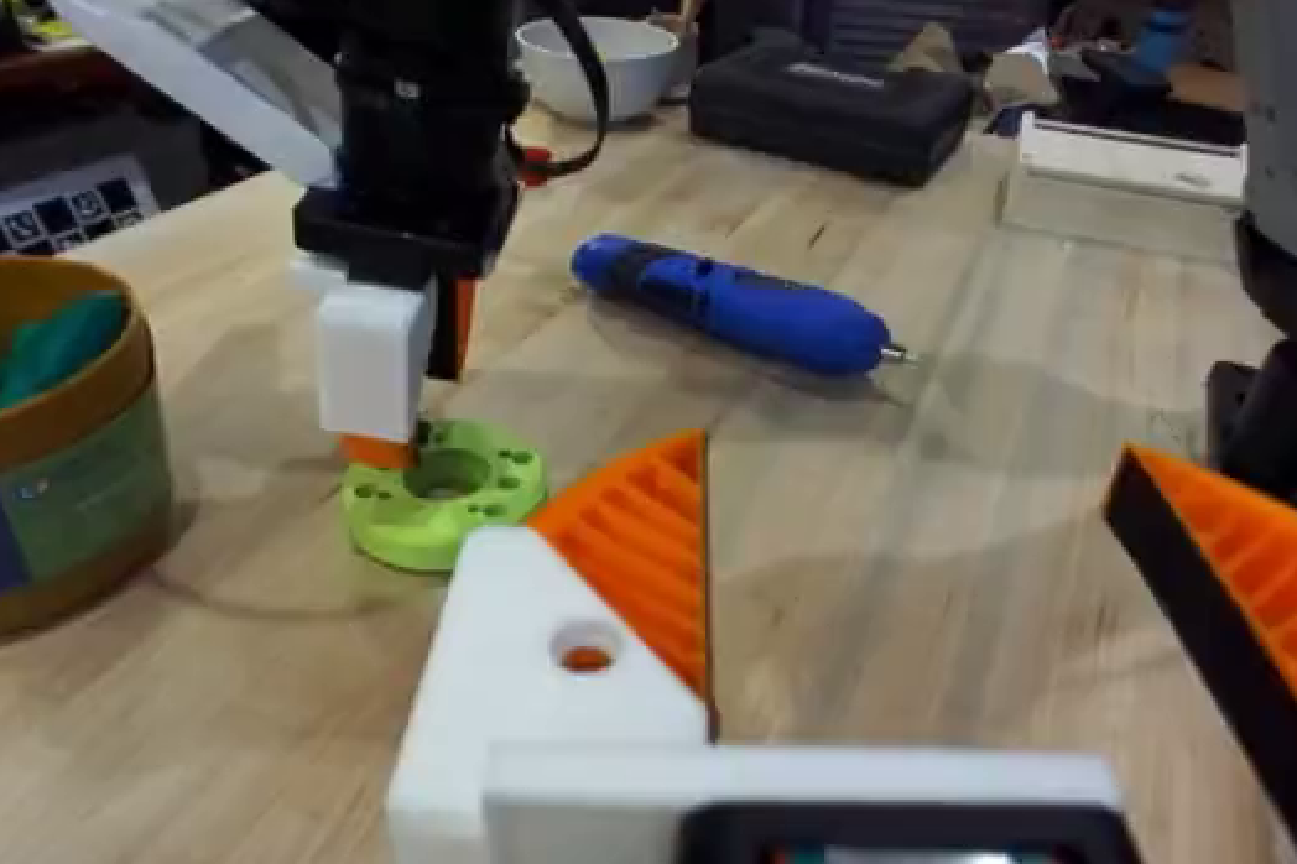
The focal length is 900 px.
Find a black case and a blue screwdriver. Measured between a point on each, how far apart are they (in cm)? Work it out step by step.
Black case: at (785, 100), depth ≈ 78.8 cm
Blue screwdriver: at (790, 320), depth ≈ 50.8 cm
Gap across the image ≈ 22.7 cm
Depth gap = 78.8 - 50.8 = 28.0 cm
Straight-line distance = sqrt(gap across the image^2 + depth gap^2) = sqrt(22.7^2 + 28.0^2) = 36.0 cm
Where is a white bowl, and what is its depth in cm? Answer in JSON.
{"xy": [632, 85], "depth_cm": 81.7}
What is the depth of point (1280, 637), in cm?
16.0
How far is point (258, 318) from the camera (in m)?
0.540
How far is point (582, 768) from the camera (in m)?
0.102
